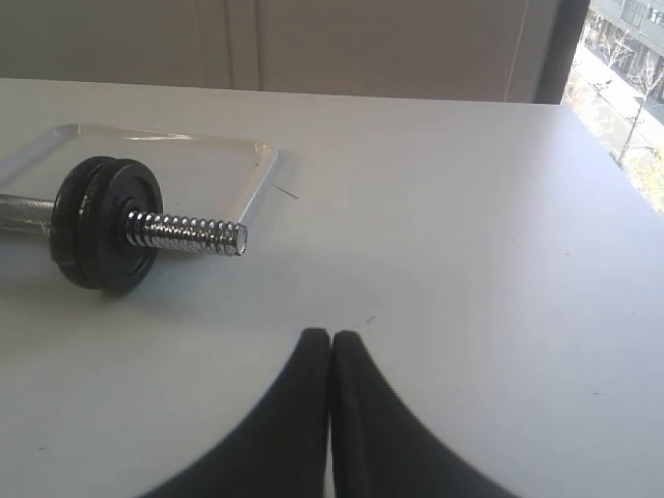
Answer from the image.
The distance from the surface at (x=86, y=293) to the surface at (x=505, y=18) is 71.7 cm.
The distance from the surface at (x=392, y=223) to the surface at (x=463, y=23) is 47.5 cm.
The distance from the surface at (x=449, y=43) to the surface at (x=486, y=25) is 5.9 cm.
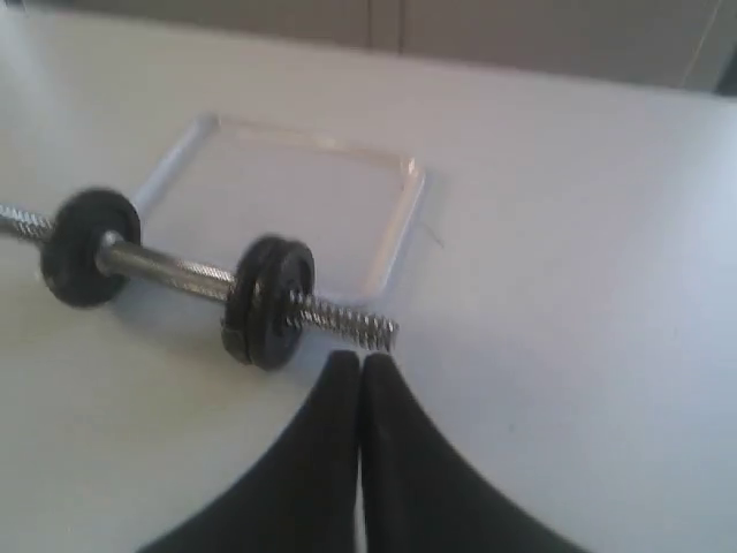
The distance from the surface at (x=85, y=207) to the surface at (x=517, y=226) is 39.2 cm.
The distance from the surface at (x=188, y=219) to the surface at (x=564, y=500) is 43.6 cm.
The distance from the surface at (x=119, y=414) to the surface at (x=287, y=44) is 60.7 cm.
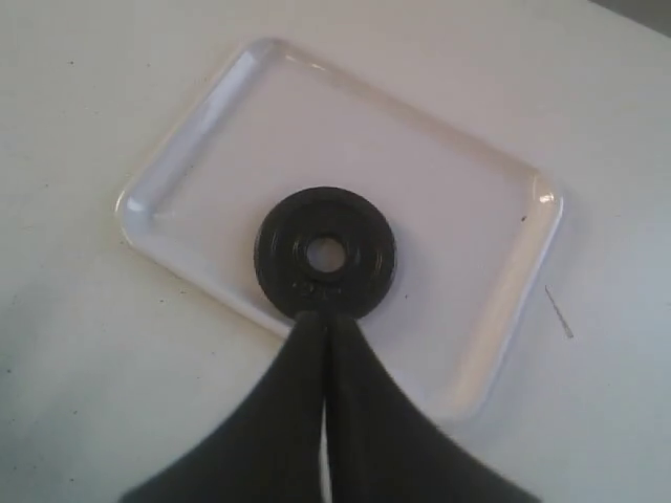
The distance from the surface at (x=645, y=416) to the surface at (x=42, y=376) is 37.9 cm.
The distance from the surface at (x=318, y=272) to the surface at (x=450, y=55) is 22.8 cm.
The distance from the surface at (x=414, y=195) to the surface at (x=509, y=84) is 13.3 cm.
